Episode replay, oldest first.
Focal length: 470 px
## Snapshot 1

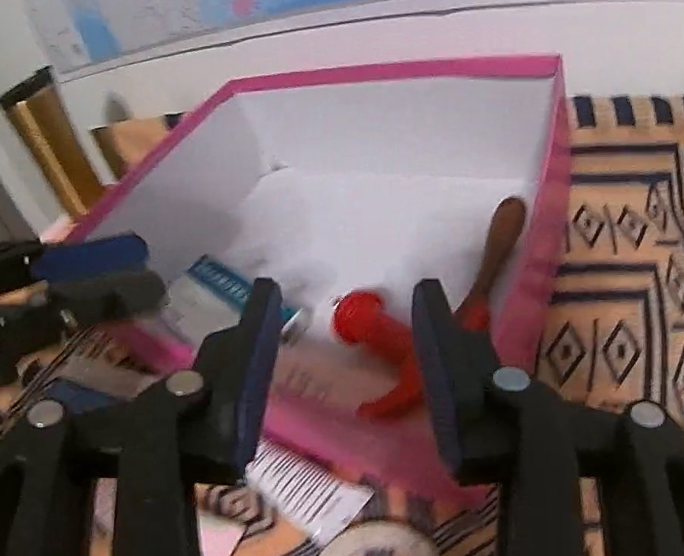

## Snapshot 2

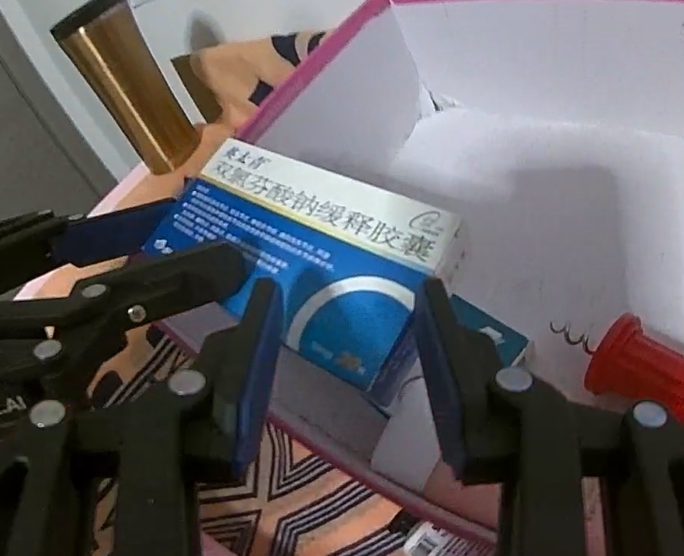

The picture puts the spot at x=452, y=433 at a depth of 7.9 centimeters.
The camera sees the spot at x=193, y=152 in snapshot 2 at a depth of 46.4 centimeters.
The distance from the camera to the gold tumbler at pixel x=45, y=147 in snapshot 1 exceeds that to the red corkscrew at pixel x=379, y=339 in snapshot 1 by 21.7 centimeters.
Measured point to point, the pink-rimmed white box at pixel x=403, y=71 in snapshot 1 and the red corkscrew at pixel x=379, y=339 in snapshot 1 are 18.5 centimeters apart.
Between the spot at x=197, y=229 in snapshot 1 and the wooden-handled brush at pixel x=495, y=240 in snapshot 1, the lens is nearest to the wooden-handled brush at pixel x=495, y=240 in snapshot 1.
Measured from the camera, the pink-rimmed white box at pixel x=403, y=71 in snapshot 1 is 30.4 centimeters away.
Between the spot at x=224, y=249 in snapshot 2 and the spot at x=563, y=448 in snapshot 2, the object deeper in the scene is the spot at x=224, y=249 in snapshot 2.
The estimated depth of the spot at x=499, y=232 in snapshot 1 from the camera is 29.6 centimeters.
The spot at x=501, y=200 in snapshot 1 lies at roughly 32.7 centimeters from the camera.
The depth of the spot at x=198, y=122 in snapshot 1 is 37.3 centimeters.
